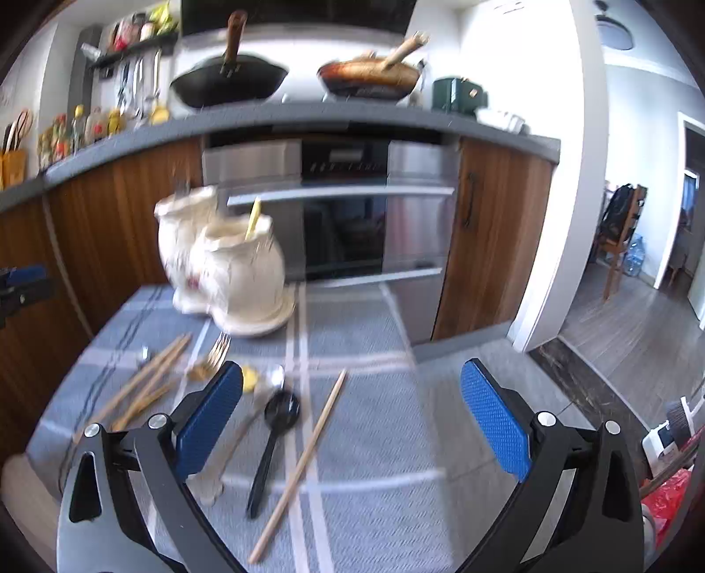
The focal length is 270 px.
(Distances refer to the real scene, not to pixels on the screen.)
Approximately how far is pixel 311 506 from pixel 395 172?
1.973 feet

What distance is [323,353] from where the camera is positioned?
274 millimetres

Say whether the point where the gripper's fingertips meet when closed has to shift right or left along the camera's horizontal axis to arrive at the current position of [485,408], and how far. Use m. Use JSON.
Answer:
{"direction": "right", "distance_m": 0.048}

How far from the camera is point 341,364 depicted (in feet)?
0.85

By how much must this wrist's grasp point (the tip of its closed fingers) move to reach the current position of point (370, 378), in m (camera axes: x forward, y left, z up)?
(0.116, -0.019, -0.048)

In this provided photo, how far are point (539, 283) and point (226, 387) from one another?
106.6 centimetres

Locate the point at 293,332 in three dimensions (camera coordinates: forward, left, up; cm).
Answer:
(30.2, 6.3, -4.9)

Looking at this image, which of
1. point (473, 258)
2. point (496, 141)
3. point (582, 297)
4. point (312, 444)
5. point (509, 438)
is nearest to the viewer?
point (509, 438)

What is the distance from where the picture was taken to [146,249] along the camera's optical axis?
0.48 m

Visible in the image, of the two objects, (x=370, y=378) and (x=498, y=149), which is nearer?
(x=370, y=378)

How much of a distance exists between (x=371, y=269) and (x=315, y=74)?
33.23 inches

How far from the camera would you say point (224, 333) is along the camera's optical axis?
29.4 centimetres

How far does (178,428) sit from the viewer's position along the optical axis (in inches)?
2.39

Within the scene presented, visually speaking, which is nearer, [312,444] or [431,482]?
[431,482]

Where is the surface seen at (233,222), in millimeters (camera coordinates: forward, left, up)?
(287, 133, 77)

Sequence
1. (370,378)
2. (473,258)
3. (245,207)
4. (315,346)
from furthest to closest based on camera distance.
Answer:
(473,258)
(245,207)
(315,346)
(370,378)

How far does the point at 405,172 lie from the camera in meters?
0.57

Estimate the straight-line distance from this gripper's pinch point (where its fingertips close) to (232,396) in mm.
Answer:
59

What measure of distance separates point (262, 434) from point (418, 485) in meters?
0.13

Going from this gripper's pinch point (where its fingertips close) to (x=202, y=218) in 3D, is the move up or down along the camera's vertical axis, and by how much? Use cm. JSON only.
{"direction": "up", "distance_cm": 11.5}

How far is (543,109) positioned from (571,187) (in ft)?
1.00

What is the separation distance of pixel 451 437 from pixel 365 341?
602 mm

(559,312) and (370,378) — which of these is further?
(559,312)

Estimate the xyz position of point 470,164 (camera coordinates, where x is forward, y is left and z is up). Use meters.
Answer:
(0.594, -0.312, 0.319)

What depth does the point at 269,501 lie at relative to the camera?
138 millimetres

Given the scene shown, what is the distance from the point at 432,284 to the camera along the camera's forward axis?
0.75 metres

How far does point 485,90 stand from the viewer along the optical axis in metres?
0.83
